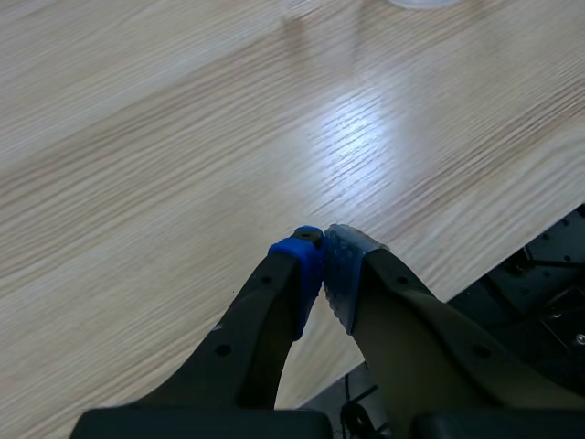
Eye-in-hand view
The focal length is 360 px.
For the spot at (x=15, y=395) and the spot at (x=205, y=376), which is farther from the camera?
The spot at (x=15, y=395).

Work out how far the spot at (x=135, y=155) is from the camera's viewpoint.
That's 210 mm.

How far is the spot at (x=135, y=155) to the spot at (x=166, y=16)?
That's roughly 122 mm.

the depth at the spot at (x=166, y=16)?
Roughly 259 mm from the viewpoint.

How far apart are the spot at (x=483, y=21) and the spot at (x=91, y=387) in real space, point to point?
They're about 299 mm apart.

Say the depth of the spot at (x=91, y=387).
Roughly 160 mm.

